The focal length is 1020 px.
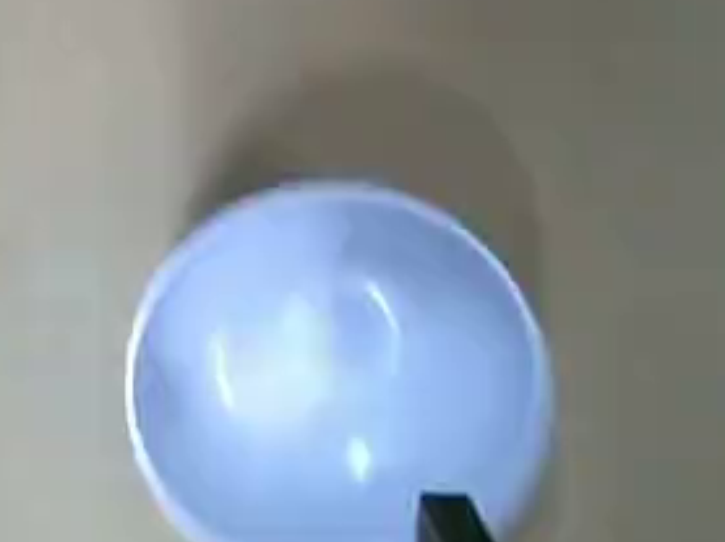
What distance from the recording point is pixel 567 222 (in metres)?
0.375

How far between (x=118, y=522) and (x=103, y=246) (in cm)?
10.8

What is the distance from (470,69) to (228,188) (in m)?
0.096

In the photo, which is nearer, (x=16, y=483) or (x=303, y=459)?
(x=303, y=459)

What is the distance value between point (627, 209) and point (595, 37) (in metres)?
0.061

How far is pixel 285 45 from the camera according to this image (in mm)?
360

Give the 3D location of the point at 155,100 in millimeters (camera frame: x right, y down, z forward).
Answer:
(-76, -62, 361)

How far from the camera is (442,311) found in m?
0.345

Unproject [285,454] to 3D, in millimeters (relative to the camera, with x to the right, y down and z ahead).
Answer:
(-27, 63, 354)

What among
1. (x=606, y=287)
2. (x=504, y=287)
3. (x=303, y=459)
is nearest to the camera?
(x=504, y=287)

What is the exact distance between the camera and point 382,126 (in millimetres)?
366

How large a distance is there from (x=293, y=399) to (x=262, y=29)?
132 millimetres

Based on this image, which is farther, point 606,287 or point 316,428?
point 606,287

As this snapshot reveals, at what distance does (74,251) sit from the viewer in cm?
36.9

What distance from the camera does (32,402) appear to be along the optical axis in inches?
14.88

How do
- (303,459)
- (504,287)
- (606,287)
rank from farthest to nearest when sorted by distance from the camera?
(606,287) → (303,459) → (504,287)

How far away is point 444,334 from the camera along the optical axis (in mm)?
347

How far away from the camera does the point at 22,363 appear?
0.375 m

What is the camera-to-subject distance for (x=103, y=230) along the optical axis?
36.9cm

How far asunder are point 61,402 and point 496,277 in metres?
0.171

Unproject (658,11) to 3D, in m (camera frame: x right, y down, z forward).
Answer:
(0.101, -0.090, 0.365)

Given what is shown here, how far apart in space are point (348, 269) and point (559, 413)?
0.096m
